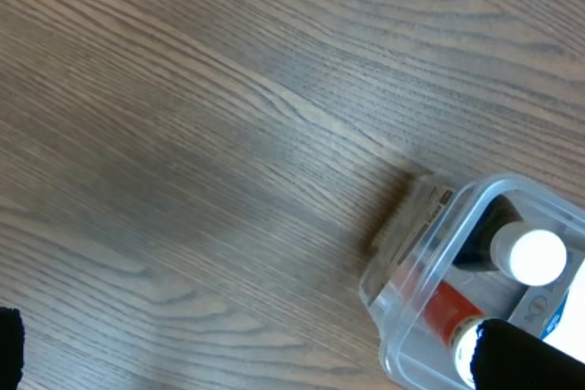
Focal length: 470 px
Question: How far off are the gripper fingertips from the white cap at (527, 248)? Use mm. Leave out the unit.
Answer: 200

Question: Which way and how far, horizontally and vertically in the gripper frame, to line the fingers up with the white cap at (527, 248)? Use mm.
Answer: 141 right, 67 down

